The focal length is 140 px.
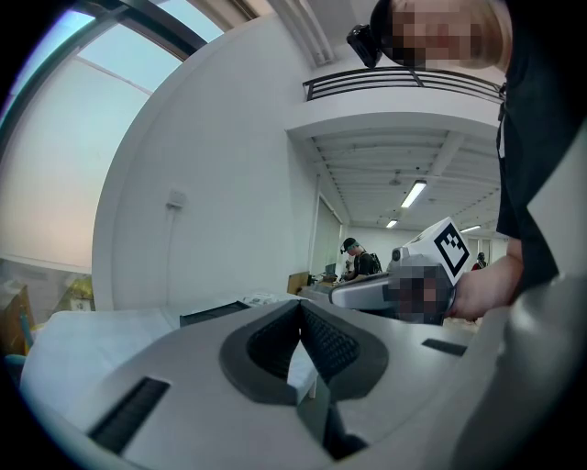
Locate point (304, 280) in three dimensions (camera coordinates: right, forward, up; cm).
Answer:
(14.4, 208.9, -73.1)

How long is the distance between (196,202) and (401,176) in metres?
2.965

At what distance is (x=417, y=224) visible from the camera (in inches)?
157.89

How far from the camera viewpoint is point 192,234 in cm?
69.2

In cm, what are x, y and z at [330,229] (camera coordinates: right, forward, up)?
(100.6, 391.7, 10.6)

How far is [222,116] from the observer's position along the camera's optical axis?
736mm

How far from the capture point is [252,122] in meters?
0.983

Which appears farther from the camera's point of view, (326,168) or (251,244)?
(326,168)

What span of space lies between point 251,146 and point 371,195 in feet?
10.086

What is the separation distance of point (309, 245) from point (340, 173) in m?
1.575

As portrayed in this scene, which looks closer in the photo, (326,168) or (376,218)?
(326,168)

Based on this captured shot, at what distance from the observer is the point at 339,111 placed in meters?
1.148

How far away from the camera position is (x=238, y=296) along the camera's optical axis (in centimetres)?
76.6

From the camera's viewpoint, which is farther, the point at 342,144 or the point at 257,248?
the point at 342,144

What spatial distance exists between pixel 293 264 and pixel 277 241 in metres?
0.501

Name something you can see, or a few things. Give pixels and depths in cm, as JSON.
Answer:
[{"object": "box", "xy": [216, 313], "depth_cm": 41.4}]

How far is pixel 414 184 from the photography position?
5.918 feet

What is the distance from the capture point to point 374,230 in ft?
15.742
